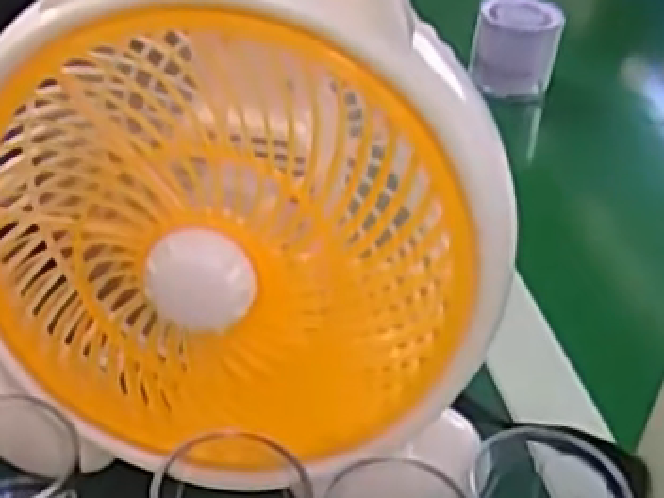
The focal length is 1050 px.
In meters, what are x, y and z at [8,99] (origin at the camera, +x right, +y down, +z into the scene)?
(-0.115, -0.053, 0.363)

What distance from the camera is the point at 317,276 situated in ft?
1.211

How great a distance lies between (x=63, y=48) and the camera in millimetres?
342

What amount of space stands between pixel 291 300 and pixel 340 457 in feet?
0.249

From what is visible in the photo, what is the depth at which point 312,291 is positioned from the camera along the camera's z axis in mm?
373

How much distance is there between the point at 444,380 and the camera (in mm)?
404

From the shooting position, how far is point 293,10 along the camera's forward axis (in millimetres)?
329

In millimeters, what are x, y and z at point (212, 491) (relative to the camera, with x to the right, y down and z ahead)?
(-50, 100, 435)

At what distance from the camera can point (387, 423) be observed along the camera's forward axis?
405 millimetres

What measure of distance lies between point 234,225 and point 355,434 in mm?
99

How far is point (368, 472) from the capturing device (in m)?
0.428

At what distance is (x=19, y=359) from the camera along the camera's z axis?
41.8cm

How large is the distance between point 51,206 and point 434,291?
0.576 feet

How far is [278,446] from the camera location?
0.407 metres

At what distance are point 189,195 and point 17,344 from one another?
0.099 meters

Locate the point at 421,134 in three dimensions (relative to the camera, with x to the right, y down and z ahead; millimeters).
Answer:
(28, -37, 347)

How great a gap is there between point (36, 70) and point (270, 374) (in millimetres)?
138

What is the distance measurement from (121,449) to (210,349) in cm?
7.6
